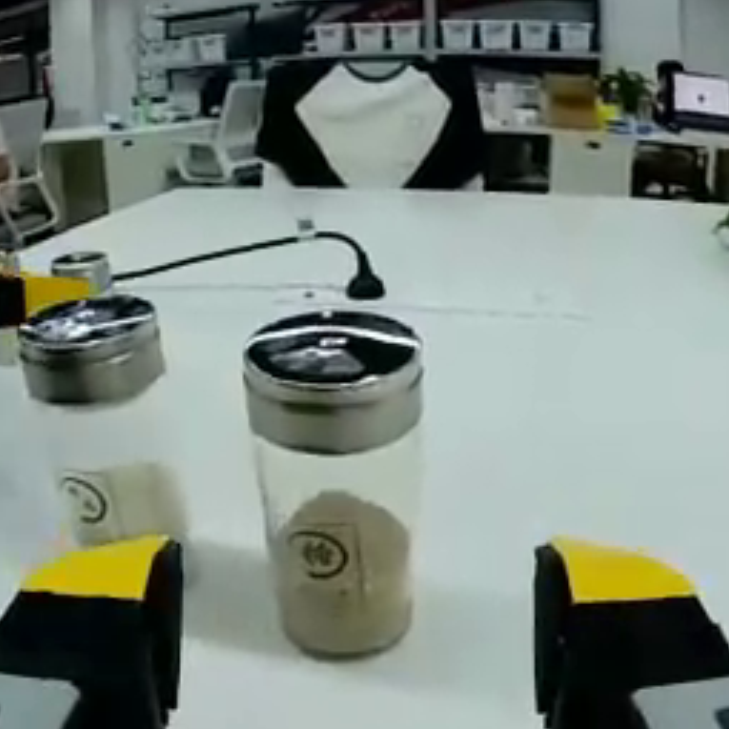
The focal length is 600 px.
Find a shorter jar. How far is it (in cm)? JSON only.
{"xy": [327, 375], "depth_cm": 16.1}
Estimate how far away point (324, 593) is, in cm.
17.9
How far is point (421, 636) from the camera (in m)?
0.20
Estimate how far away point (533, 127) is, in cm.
287.5
